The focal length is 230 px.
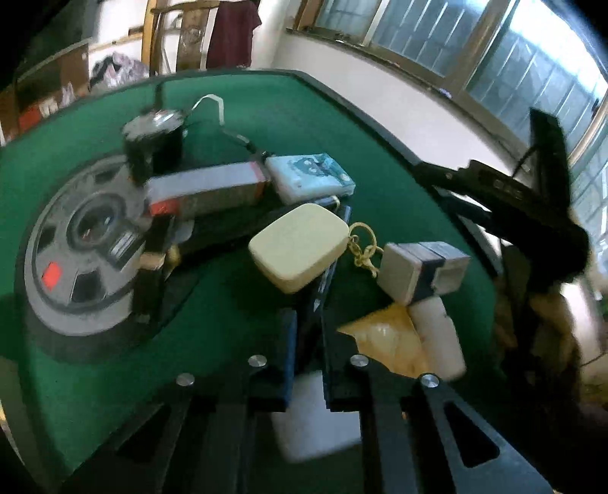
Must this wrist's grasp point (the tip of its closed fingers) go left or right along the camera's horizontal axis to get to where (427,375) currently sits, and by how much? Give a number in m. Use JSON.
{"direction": "right", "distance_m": 0.044}

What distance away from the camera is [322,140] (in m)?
0.288

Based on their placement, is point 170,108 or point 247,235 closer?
point 247,235

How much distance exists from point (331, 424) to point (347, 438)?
0.016m

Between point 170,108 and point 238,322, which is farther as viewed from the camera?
point 170,108

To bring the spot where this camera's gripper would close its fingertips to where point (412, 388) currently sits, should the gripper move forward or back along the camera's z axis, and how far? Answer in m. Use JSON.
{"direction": "back", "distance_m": 0.067}

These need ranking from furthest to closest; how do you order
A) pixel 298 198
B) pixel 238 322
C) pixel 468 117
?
pixel 468 117
pixel 298 198
pixel 238 322

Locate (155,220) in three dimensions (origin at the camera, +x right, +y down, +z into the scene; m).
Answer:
(-0.109, -0.028, 0.146)

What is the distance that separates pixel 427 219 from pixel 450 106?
2.858 feet

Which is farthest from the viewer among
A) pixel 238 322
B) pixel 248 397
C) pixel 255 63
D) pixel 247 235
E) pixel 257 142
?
pixel 255 63

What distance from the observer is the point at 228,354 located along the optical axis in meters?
0.127

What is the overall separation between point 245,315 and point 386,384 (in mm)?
102

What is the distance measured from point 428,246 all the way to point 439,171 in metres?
0.061

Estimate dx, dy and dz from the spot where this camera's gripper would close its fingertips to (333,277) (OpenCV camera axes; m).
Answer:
(0.023, -0.021, 0.042)

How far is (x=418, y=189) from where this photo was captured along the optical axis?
0.961 feet

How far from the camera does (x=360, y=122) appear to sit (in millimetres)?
362

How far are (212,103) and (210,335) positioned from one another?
33.9cm

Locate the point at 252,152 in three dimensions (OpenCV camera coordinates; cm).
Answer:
(-5.5, -11.4, 23.1)

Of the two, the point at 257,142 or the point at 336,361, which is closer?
the point at 336,361

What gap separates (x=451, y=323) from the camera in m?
0.141

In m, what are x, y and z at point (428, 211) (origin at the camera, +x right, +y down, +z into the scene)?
(0.162, -0.061, 0.269)

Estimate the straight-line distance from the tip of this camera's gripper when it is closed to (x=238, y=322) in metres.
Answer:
0.042

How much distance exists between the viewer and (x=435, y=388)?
0.059m

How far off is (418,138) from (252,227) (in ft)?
3.482

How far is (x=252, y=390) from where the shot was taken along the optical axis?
0.066 meters

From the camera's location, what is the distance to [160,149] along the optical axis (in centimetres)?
15.9

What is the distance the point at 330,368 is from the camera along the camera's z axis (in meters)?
0.077
